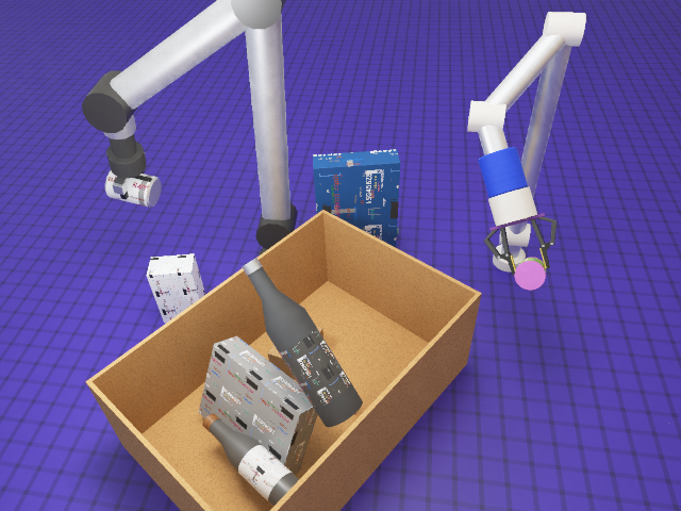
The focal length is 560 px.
(1) What's the camera's distance to the bottle at x=530, y=273?
Solution: 1.00 m
(2) What's the camera's distance to pixel x=441, y=369?
Solution: 1.08 m
(3) What's the camera's distance to the can at x=137, y=190?
Solution: 1.28 m
(4) What's the camera's distance to the box at x=361, y=190?
Solution: 1.29 m
(5) What's the camera's distance to pixel x=149, y=434?
Solution: 1.10 m
(6) What's the camera's distance to pixel x=499, y=264?
Solution: 1.40 m
(7) What's the depth to pixel x=73, y=324?
Solution: 1.32 m
(8) distance camera pixel x=375, y=455
Solution: 1.00 m
